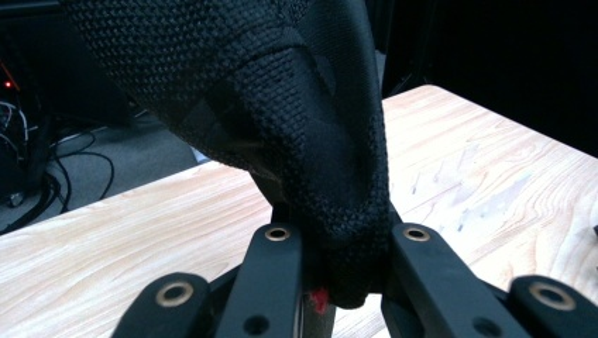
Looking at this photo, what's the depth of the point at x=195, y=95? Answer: About 2.7 inches
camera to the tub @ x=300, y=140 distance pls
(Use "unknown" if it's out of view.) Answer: unknown
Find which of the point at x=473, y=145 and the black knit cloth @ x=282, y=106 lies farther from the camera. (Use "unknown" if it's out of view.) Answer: The point at x=473, y=145
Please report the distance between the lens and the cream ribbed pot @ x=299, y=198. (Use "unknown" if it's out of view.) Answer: unknown
